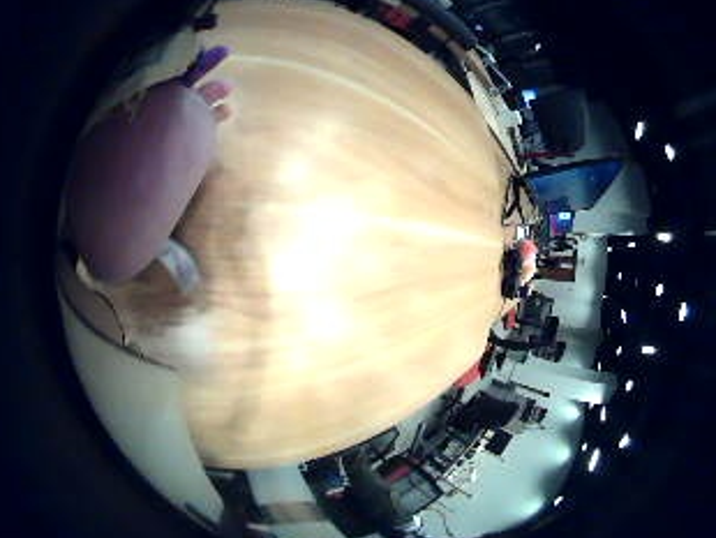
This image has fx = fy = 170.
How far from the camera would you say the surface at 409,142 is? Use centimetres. Its depth is about 17.6 cm.
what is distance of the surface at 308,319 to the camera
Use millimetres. Somewhere near 146 mm.
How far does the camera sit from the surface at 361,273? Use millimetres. Looks like 166 mm.
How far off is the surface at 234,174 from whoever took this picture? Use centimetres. About 10.1 cm from the camera.
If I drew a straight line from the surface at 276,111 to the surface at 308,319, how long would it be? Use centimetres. Roughly 18.3 cm.
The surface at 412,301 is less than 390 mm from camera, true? Yes
